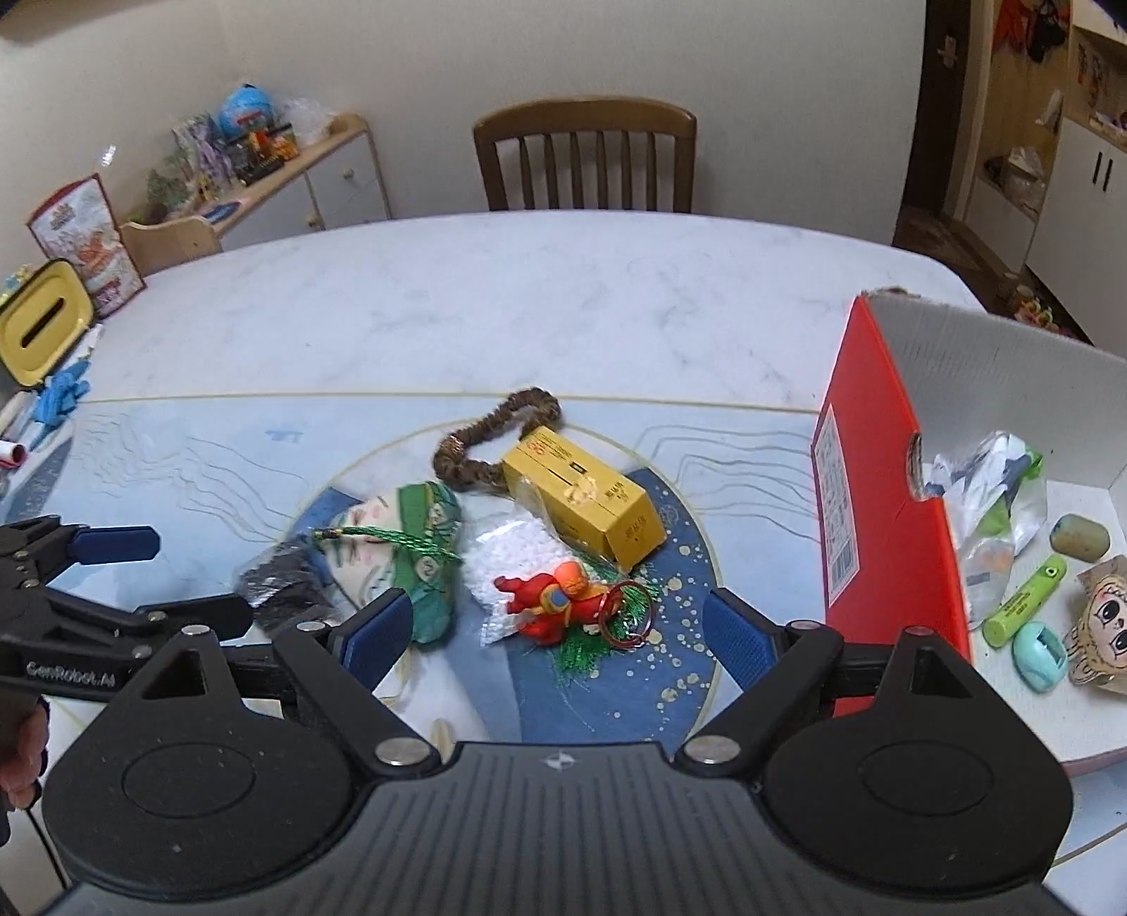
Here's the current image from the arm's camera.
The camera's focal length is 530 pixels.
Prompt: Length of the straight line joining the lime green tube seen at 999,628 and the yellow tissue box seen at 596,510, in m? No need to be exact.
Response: They're about 0.22 meters apart.

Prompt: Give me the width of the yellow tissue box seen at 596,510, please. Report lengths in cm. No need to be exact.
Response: That'd be about 4 centimeters.

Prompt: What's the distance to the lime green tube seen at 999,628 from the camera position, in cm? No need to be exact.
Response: 19 centimeters or so.

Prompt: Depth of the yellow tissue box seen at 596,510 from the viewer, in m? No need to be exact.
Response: Depth: 0.24 meters.

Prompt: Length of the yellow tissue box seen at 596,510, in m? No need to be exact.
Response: It comes to about 0.09 meters.

